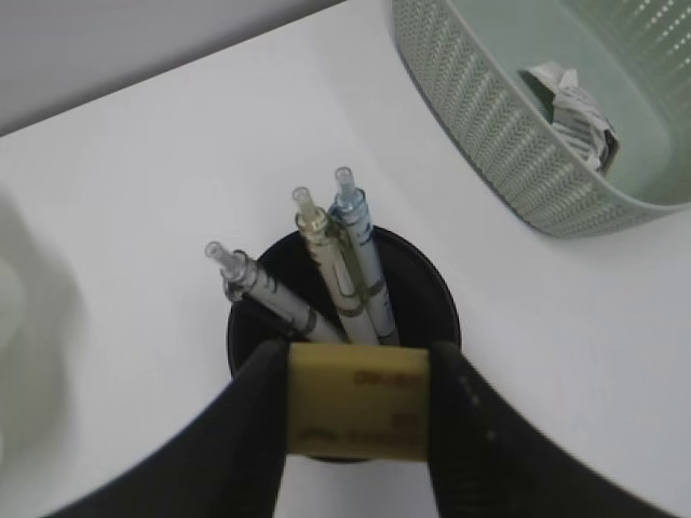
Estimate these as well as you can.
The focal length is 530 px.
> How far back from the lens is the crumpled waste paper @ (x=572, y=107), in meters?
0.293
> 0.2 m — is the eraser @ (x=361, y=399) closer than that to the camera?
Yes.
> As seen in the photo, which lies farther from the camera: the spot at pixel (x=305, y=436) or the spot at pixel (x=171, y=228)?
spot at pixel (x=171, y=228)
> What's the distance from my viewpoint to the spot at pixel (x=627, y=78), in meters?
0.345
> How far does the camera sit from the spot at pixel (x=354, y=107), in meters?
0.326
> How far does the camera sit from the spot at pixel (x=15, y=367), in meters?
0.265
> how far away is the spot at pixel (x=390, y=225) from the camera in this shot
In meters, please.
0.305
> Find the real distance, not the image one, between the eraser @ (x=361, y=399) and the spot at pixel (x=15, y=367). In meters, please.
0.229
